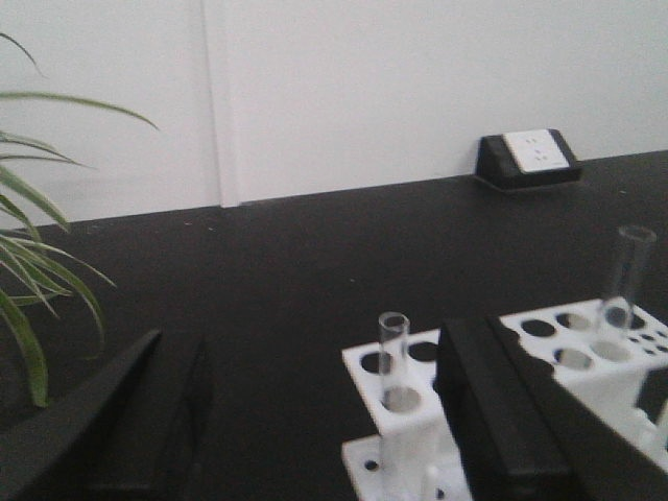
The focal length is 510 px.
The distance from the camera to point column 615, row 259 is 311 mm.
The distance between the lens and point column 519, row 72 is 866 mm.
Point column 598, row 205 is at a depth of 788 mm.
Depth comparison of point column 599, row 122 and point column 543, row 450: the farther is point column 599, row 122.
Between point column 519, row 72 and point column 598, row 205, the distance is 256 mm.
